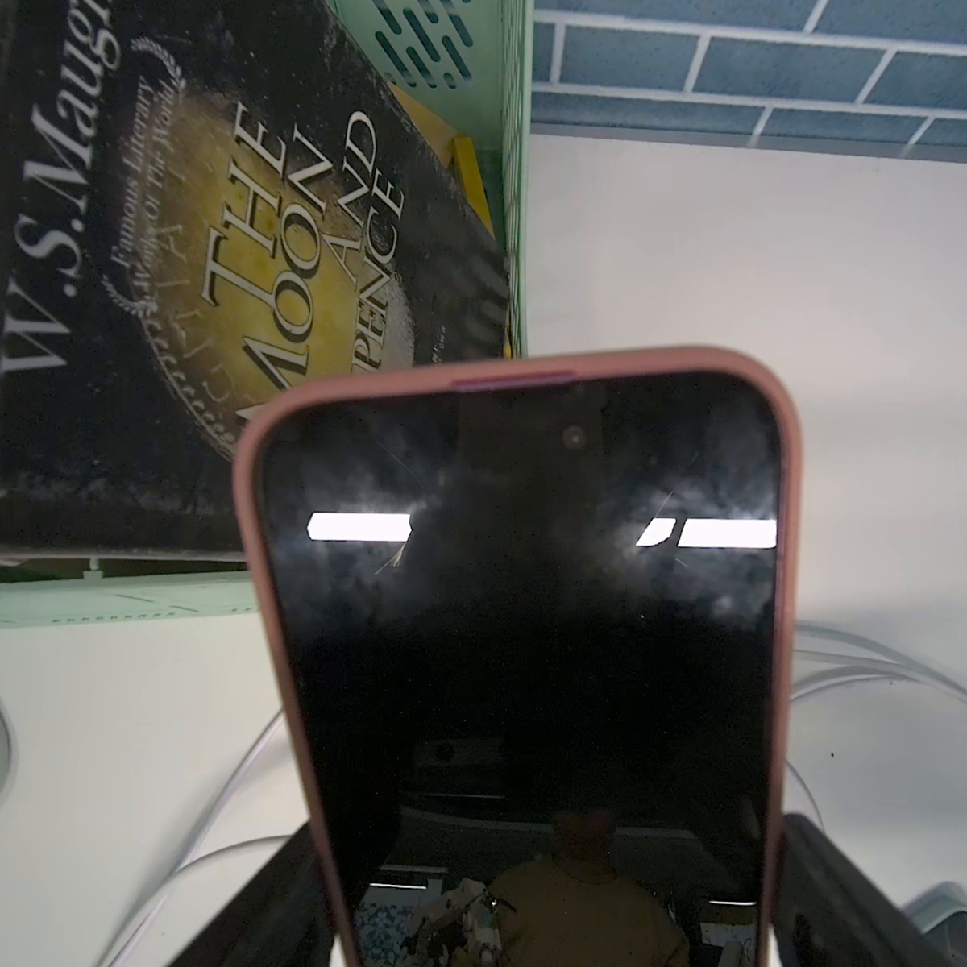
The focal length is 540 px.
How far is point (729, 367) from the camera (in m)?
0.06
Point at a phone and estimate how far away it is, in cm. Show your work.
Location: (520, 545)
Edges: (273, 661), (789, 656)
Apparent span = √((789 − 273)² + (661 − 656)²) = 516 px
Physical span ≈ 6.7 cm
Distance from the camera = focal length × physical span ÷ apparent span = 540 × 6.7 ÷ 516 = 7.0 cm
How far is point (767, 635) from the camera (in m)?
0.07
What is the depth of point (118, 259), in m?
0.11
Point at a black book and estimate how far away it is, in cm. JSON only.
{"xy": [160, 219], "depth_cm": 11.8}
